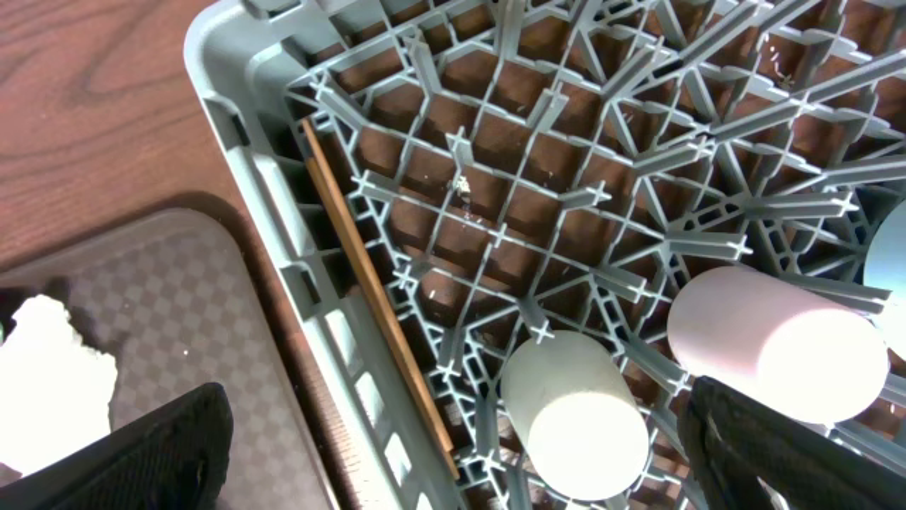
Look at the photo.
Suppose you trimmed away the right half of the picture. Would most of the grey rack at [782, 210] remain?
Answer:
No.
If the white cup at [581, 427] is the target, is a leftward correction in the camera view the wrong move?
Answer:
Yes.
